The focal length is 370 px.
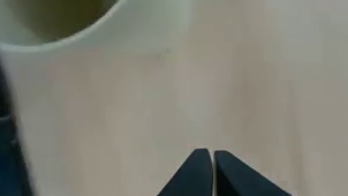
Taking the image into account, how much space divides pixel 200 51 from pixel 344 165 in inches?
7.70

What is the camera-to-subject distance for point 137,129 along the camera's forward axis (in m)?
0.235

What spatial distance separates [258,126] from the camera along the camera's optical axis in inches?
8.71

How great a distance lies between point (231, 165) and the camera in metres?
0.094

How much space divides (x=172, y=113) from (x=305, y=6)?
6.81 inches

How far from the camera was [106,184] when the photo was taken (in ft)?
0.793

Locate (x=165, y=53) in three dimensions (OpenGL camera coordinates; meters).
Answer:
(-0.005, 0.027, -0.230)

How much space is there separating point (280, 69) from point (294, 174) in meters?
0.062

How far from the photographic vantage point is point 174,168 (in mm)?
232

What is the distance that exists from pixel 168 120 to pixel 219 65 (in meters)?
0.046

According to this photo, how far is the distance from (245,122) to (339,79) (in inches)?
5.79

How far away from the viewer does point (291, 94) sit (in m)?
0.218

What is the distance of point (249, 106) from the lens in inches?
8.73

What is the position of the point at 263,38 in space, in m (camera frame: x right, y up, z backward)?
(0.053, 0.035, -0.219)

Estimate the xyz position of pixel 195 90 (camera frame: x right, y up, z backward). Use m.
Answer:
(0.013, 0.005, -0.227)

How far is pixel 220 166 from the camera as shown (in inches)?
3.64

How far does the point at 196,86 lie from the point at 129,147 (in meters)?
0.057

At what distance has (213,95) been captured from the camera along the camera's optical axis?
0.226 meters
